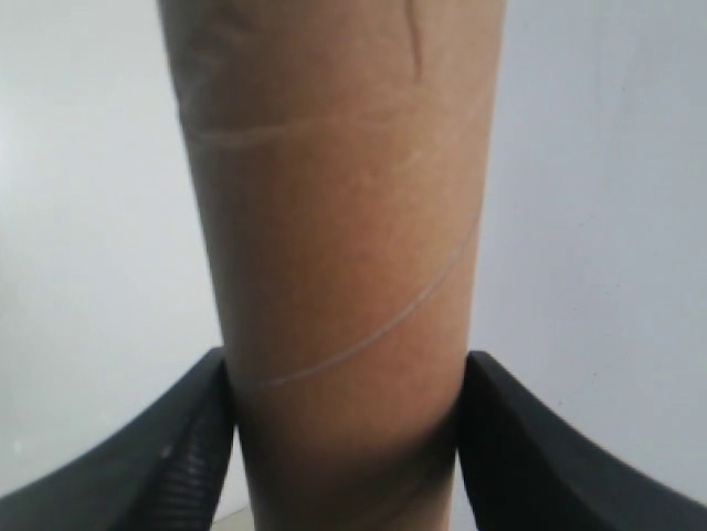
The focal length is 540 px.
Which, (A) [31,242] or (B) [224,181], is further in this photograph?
(A) [31,242]

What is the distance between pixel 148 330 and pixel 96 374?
0.090 meters

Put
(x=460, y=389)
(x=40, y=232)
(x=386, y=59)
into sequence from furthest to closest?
(x=40, y=232) > (x=460, y=389) > (x=386, y=59)

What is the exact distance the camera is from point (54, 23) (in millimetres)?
566

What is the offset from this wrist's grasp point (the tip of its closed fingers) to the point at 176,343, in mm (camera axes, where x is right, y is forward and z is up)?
(-232, 605, -102)

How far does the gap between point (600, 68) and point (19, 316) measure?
2.396 feet

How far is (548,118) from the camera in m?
0.622

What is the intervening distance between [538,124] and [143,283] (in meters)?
0.517

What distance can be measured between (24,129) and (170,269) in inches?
8.72

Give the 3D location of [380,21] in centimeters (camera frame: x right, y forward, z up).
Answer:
(0.3, 6.6, 2.6)

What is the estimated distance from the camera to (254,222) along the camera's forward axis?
7.8 centimetres

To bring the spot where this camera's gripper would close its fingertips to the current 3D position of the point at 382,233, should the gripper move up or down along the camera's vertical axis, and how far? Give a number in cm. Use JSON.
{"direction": "up", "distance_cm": 3.3}

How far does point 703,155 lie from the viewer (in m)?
0.539

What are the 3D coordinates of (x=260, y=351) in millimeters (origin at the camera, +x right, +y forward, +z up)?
(-15, 90, -18)

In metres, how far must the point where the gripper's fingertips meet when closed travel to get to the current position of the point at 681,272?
0.559

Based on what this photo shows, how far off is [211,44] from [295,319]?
1.60 inches

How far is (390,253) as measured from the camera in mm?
80

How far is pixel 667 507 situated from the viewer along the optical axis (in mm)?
65

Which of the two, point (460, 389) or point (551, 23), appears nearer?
point (460, 389)

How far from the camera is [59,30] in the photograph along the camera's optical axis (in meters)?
0.570

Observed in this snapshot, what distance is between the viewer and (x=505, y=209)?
0.667 metres

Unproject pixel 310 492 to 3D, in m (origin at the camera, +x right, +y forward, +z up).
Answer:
(-0.008, 0.101, -0.046)

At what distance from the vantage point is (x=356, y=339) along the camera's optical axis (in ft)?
0.279

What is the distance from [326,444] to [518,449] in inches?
1.26

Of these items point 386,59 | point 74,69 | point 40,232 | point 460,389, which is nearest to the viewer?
point 386,59

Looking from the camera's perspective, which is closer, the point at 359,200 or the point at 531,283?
the point at 359,200

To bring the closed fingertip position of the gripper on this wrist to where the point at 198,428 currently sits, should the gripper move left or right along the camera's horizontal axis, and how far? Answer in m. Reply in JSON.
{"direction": "left", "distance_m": 0.025}
